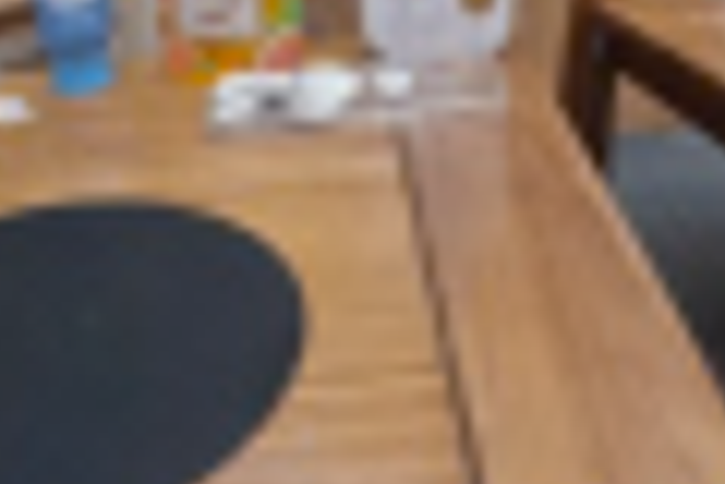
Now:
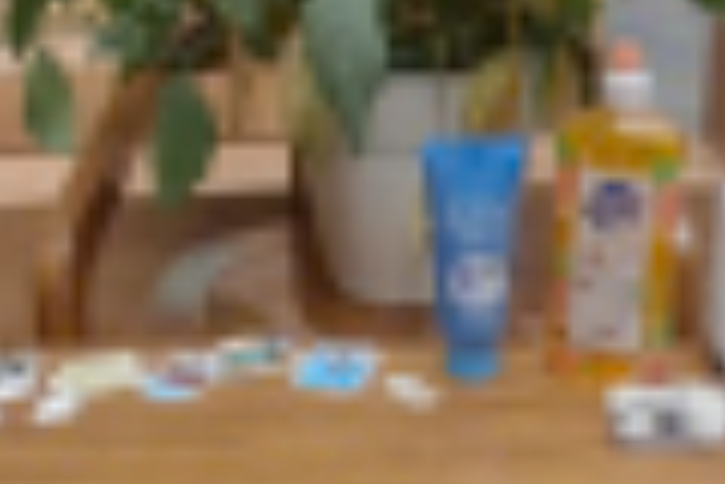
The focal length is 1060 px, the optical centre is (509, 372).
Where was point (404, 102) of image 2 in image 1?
out of view
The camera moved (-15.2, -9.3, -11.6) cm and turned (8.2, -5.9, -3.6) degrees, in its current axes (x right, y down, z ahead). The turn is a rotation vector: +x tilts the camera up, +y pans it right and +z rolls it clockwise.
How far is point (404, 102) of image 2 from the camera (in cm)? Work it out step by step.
Same point in image 1: out of view, so can't triangulate
Depth ≈ 102.3 cm
